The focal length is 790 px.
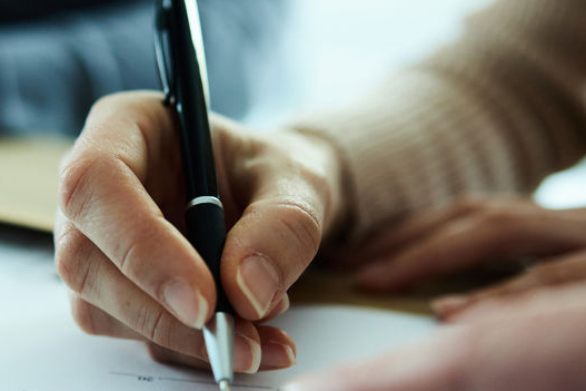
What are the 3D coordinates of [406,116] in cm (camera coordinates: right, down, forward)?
(8, -5, 58)

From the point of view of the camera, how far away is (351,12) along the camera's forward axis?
1.36m

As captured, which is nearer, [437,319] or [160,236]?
[160,236]

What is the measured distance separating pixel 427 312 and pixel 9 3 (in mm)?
768

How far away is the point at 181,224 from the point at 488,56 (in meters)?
0.35

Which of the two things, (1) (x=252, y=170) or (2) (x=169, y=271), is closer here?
(2) (x=169, y=271)

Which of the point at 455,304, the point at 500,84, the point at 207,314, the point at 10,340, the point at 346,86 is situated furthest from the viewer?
the point at 346,86

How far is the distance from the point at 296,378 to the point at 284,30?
691mm

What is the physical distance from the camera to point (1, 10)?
1.00m

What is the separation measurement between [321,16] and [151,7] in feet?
1.72

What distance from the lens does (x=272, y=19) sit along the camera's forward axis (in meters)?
0.94

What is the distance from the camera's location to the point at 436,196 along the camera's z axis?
0.57 meters

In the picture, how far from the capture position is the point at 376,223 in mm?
532

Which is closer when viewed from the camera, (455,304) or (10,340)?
(10,340)

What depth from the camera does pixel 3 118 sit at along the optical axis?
73cm

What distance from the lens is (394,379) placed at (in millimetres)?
208

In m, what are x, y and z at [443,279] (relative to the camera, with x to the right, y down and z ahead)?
(0.09, 0.05, 0.50)

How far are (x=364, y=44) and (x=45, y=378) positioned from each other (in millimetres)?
1129

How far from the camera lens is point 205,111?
1.22 ft

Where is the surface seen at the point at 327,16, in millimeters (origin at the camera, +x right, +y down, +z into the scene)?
(50, -293, 1376)

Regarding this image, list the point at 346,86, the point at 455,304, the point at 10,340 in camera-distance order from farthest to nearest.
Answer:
the point at 346,86
the point at 455,304
the point at 10,340

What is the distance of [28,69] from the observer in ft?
2.51

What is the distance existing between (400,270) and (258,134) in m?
0.11
